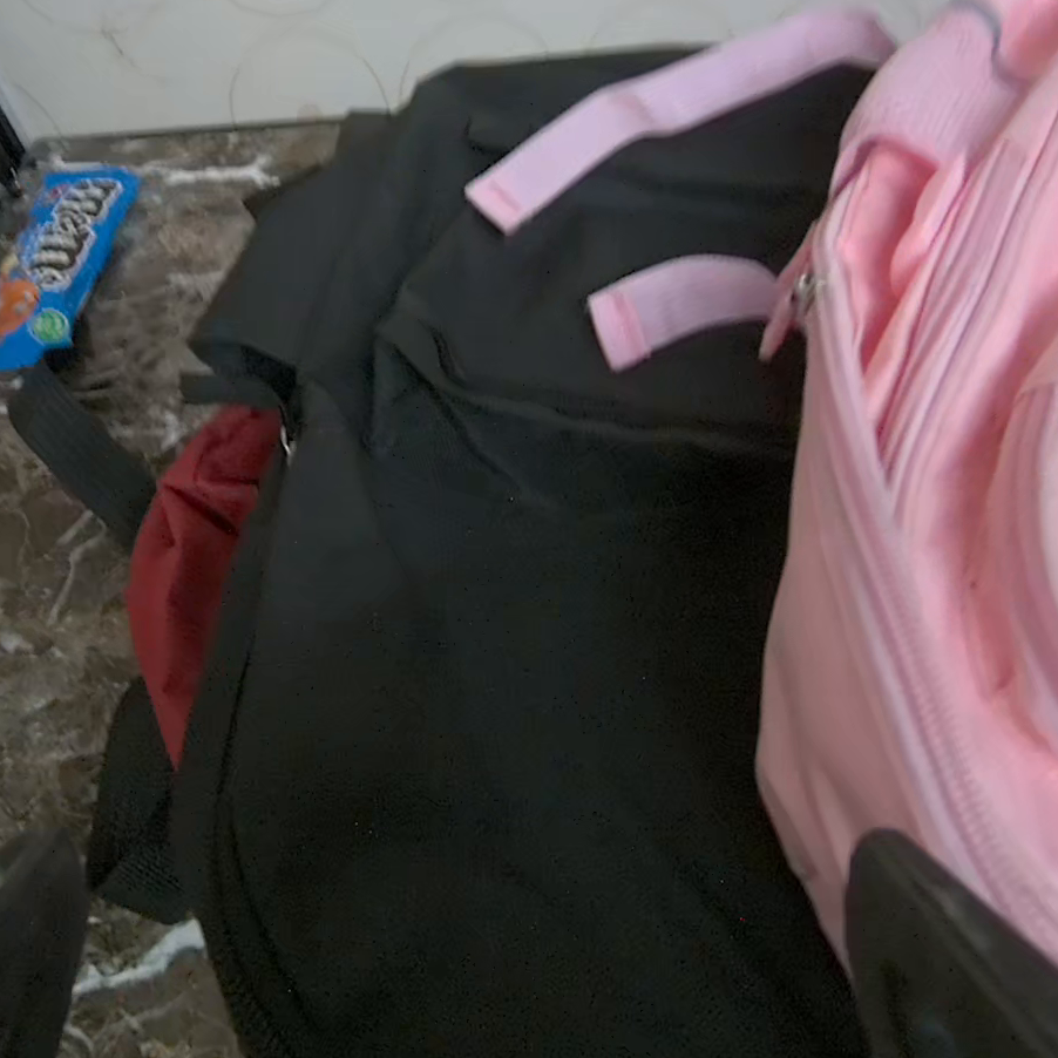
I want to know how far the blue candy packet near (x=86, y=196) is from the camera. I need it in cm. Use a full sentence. Looking through the camera, the blue candy packet near (x=86, y=196) is about 42.3 centimetres away.
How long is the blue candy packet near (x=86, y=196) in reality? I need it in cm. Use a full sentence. The length of the blue candy packet near (x=86, y=196) is about 12.2 centimetres.
